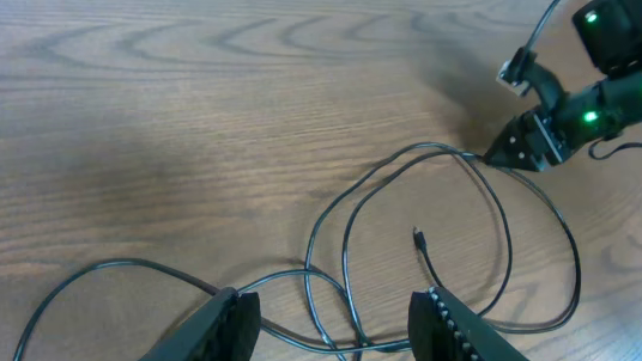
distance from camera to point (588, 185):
58.4 cm
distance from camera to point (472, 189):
51.4 cm
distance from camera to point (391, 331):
39.6 cm
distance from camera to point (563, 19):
81.7 cm
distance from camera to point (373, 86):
55.2 cm
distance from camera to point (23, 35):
43.7 cm
